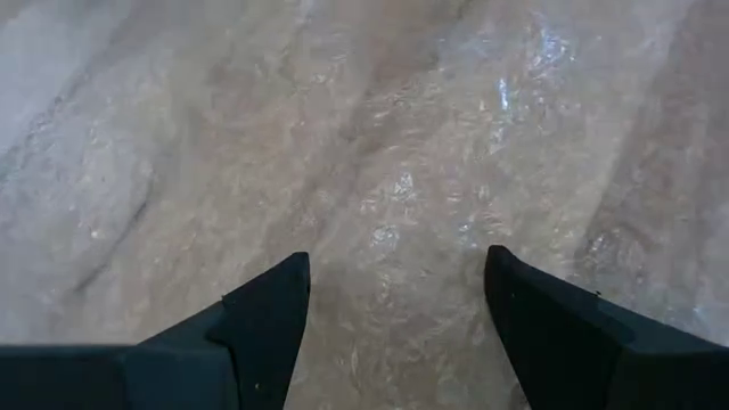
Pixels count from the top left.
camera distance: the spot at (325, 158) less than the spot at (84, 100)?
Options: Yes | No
Yes
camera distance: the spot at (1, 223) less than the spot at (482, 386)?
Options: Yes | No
No
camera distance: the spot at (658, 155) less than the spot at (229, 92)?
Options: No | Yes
Yes
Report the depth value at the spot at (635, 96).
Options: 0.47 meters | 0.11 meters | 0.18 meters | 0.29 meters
0.11 meters
